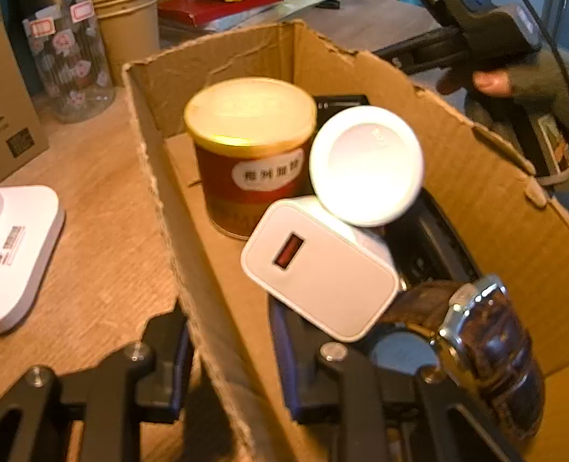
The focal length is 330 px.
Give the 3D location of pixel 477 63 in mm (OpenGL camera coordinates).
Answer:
(126, 99, -162)

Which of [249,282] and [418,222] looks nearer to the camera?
[418,222]

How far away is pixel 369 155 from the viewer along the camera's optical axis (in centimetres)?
9.9

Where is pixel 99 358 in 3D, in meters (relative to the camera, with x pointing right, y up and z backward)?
(-0.079, -0.059, -0.122)

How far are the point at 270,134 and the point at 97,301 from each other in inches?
4.46

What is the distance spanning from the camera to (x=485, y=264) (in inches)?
5.24

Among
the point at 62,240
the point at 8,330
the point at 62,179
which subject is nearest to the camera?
the point at 8,330

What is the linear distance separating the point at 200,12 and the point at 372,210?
1.204ft

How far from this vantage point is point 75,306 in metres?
0.14

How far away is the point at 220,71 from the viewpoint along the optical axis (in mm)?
201

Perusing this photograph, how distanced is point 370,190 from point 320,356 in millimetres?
50

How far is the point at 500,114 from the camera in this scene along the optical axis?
0.604 feet

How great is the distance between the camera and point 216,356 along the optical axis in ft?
0.23

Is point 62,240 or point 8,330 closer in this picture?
point 8,330

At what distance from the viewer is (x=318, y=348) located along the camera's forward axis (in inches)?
3.41

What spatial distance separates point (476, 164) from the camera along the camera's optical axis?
12.6cm

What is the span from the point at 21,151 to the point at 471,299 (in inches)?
11.39

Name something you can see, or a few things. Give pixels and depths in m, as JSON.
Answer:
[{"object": "cardboard box", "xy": [497, 204], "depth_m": 0.121}]
